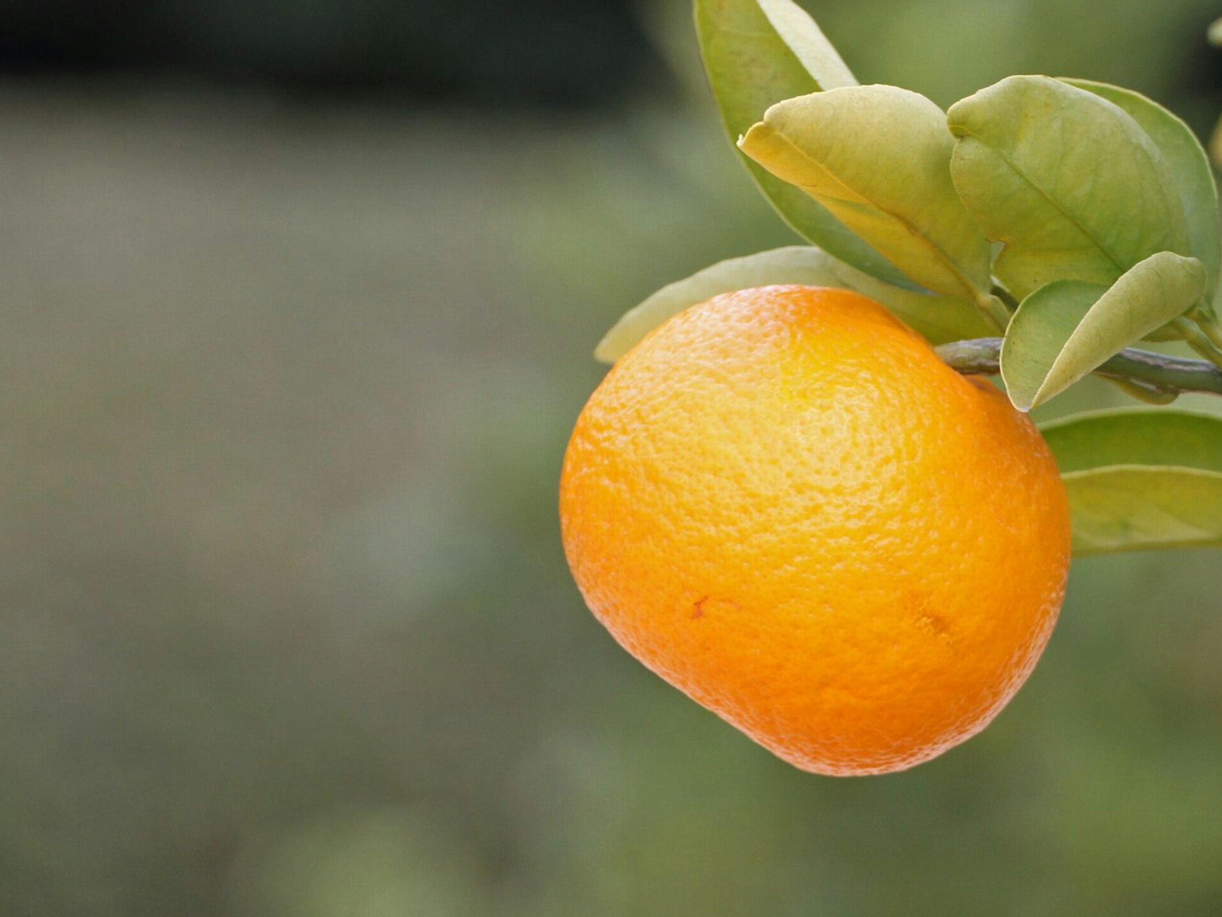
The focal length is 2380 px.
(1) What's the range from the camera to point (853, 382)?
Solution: About 312 mm
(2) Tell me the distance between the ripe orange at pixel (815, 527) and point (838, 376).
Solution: About 20 mm
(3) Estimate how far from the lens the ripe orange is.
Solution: About 311 mm
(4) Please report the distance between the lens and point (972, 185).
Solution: About 298 mm
